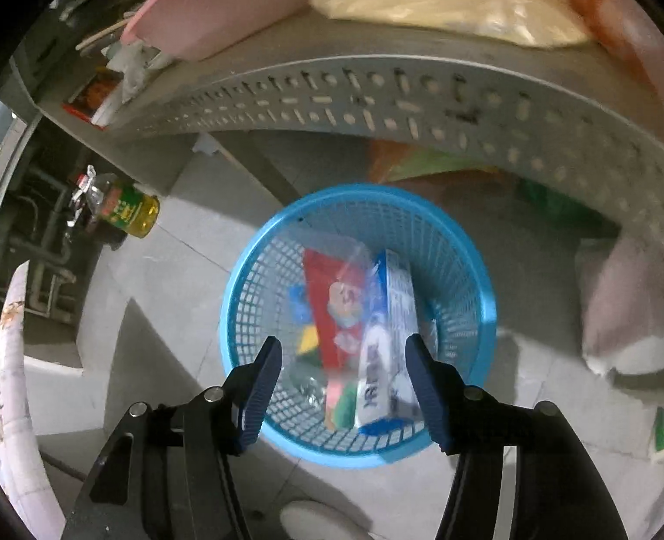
the tiled floor located at <172, 296> observed depth - 644 mm
camera depth of the blue basket located at <251, 270> - 306 mm
the spot at <525, 214> vs the perforated grey shelf located at <381, 104> nearer - The perforated grey shelf located at <381, 104>
front-most of the spot at <523, 382>, the spot at <454, 219> - The spot at <523, 382>
the spot at <561, 219> range from camera - 331 mm
measured depth of the spot at <535, 237> - 348 mm
distant one of the spot at <505, 296>, the spot at <205, 453> - The spot at <505, 296>
the spot at <535, 237> to the tiled floor located at <172, 296> straight line - 841 mm
